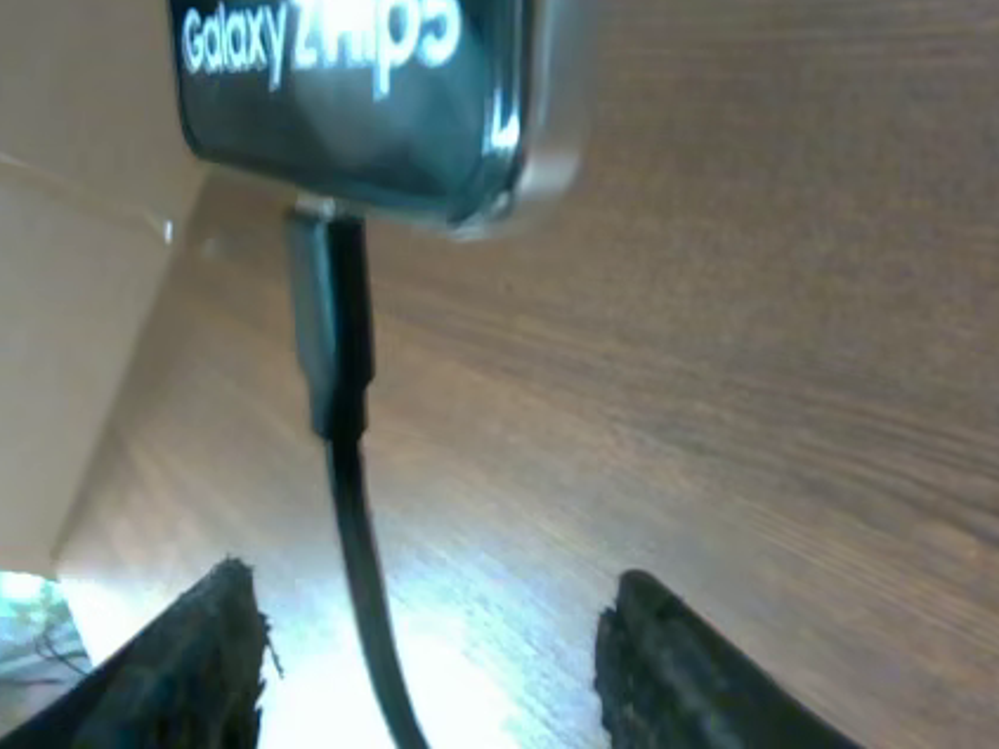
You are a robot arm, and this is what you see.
Input: What's the distance between the gripper's fingertips and the phone @ (381, 17)? In centimeters, please. Number only.
Output: 6.9
